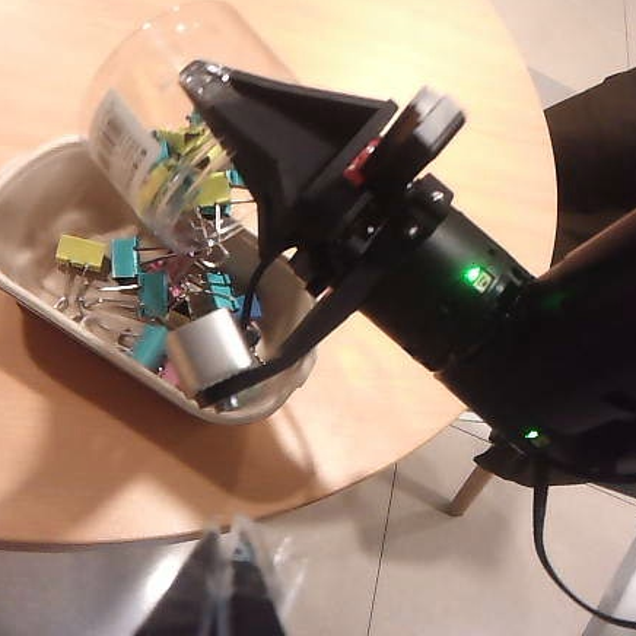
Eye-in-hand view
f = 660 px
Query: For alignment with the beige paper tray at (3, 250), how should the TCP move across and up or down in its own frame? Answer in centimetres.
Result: left: 14.2 centimetres and down: 7.3 centimetres
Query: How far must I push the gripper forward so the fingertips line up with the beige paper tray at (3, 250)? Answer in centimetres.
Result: 25.0 centimetres
